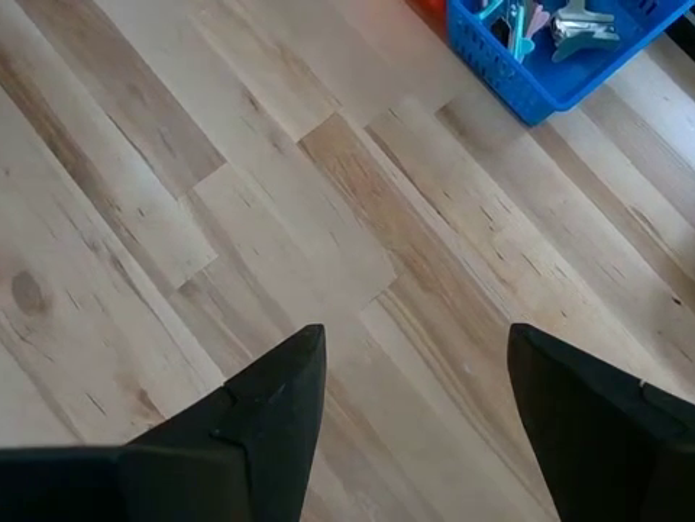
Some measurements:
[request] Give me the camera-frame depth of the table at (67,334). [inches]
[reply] 12.2 inches
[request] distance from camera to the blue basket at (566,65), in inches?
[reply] 13.2 inches
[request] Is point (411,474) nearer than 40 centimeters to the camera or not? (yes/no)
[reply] yes
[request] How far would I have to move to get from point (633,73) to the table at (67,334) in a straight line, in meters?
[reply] 0.436 meters
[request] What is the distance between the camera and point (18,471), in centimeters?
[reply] 3.7 centimeters
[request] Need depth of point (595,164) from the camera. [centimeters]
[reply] 32.4 centimeters
